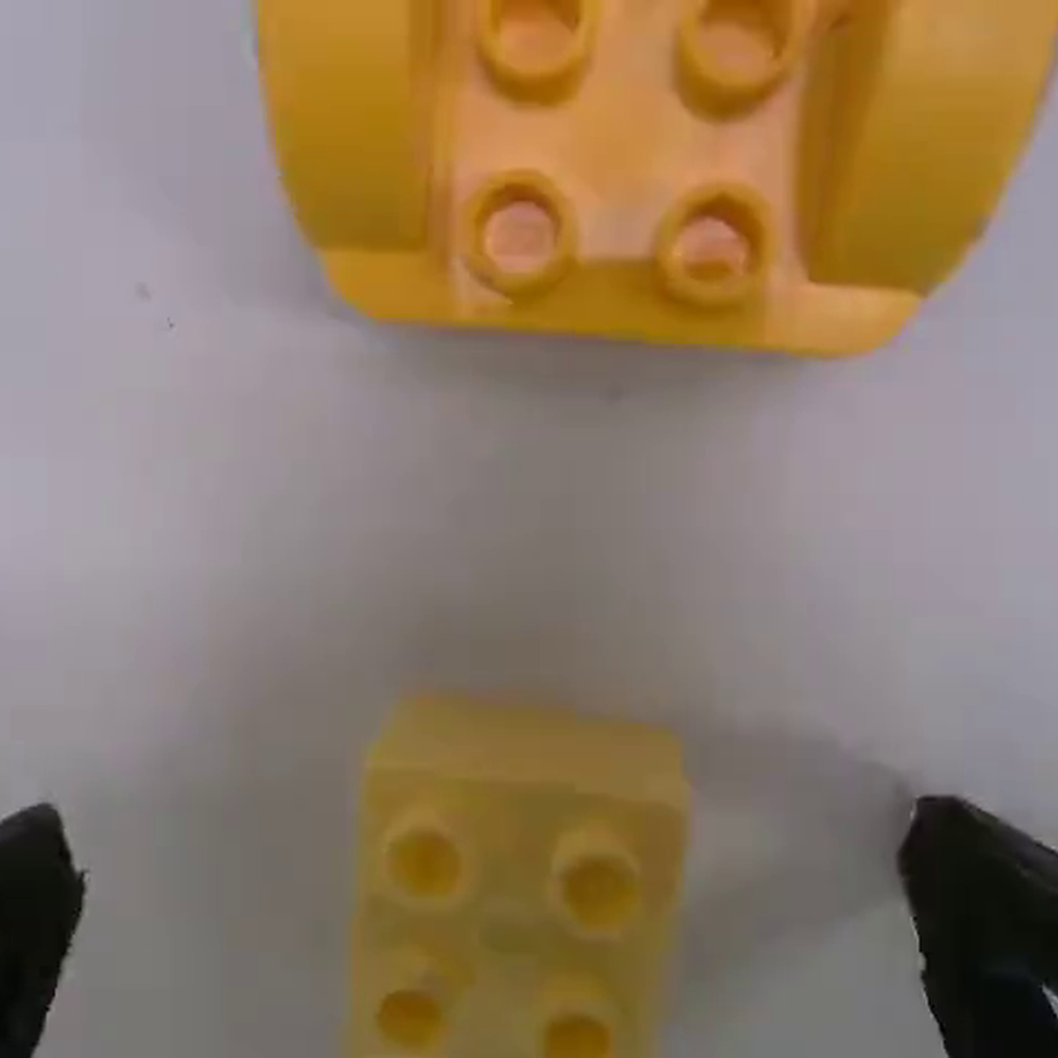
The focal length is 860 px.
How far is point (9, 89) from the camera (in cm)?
9.5
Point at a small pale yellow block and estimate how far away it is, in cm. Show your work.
Pixel: (514, 884)
Edges: (357, 874), (682, 898)
Span in pixels = √((682 - 357)² + (898 - 874)²) = 326 px
Real span ≈ 3.1 cm
Depth = focal length × real span / span in pixels = 860 × 3.1 / 326 = 8.2 cm
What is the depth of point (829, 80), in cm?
6.5
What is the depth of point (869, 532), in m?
0.09
